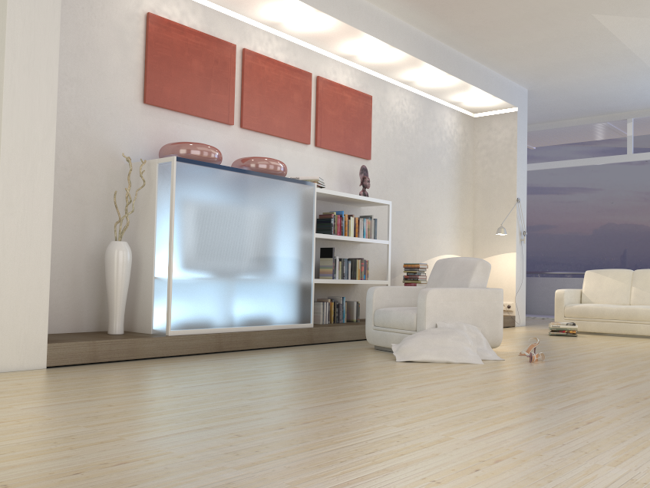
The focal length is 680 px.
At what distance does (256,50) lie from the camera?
697 centimetres

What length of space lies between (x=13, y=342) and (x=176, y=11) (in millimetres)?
3360

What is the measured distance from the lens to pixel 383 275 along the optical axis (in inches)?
337

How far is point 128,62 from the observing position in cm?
583

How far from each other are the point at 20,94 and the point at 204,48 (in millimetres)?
2330

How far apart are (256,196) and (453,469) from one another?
407 cm

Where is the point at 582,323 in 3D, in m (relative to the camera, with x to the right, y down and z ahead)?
(3.31, 1.02, 8.61)

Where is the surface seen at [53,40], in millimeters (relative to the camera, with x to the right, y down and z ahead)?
(-1798, -1349, 4583)

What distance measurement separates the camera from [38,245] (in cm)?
448

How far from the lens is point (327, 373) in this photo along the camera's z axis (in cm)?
451

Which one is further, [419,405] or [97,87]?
[97,87]

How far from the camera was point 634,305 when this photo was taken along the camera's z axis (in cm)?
838

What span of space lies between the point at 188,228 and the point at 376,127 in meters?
3.77

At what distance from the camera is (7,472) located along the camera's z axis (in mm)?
2131

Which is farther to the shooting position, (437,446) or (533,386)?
(533,386)

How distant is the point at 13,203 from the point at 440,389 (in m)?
2.89

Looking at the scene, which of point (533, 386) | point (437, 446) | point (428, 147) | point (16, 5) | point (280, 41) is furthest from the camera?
point (428, 147)

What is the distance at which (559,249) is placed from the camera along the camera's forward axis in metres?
16.2

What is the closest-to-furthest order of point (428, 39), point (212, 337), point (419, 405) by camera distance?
point (419, 405) < point (212, 337) < point (428, 39)

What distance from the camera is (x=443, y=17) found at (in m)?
7.59

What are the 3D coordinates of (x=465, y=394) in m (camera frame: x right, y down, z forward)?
(0.78, 0.84, 3.76)

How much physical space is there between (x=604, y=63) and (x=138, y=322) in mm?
6942

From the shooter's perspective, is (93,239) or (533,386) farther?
(93,239)
